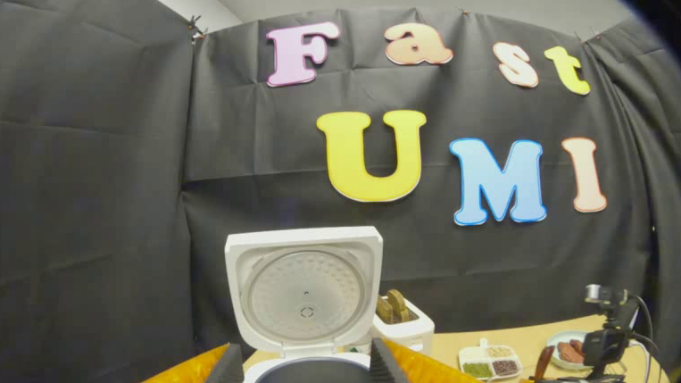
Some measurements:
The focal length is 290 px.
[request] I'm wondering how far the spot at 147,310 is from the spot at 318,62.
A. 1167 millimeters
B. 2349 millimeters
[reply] A
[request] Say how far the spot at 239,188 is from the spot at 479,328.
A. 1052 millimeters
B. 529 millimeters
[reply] A
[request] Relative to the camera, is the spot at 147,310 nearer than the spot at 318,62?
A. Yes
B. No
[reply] A
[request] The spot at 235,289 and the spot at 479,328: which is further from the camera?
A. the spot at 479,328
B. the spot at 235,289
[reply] A
